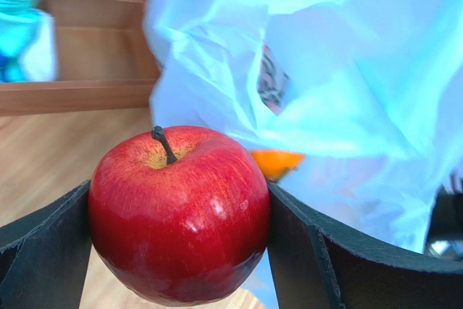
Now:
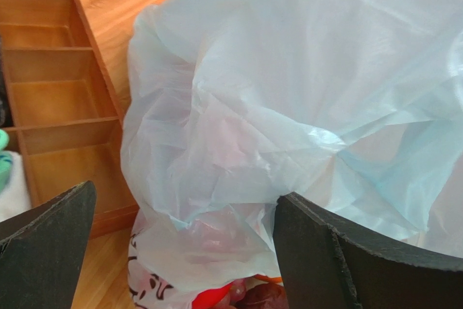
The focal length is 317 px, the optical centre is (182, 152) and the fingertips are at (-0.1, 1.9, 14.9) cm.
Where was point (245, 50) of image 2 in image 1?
out of view
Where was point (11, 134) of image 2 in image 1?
out of view
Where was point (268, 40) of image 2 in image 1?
out of view
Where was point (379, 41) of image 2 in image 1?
out of view
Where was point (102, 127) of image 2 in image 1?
[126, 10]
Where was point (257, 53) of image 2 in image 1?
out of view
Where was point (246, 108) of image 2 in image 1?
out of view
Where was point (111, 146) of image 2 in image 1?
[131, 32]
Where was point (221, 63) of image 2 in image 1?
out of view
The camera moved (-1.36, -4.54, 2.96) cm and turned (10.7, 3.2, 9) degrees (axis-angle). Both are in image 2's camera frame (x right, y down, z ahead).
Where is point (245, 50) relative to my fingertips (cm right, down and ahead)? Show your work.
In image 1: out of view, so can't triangulate
Depth ≈ 16.0 cm
Right of the camera = (x - centre x) · depth / focal length = (245 - 182) · 16.0 / 317 = 3.2 cm
Down from the camera = (y - centre y) · depth / focal length = (50 - 152) · 16.0 / 317 = -5.1 cm
Offset = (right, down, depth) - fingertips = (3.2, -5.1, 16.0) - (-0.1, 1.9, 14.9) = (3.3, -7.0, 1.1) cm
Between the fingers? no
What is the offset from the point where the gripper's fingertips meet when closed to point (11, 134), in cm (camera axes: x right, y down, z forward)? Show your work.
In image 1: out of view, so can't triangulate
Depth ≈ 23.9 cm
Right of the camera = (x - centre x) · depth / focal length = (11 - 182) · 23.9 / 317 = -12.9 cm
Down from the camera = (y - centre y) · depth / focal length = (134 - 152) · 23.9 / 317 = -1.4 cm
Offset = (right, down, depth) - fingertips = (-12.9, -1.4, 23.9) - (-0.1, 1.9, 14.9) = (-12.8, -3.3, 9.0) cm
Between the fingers? no
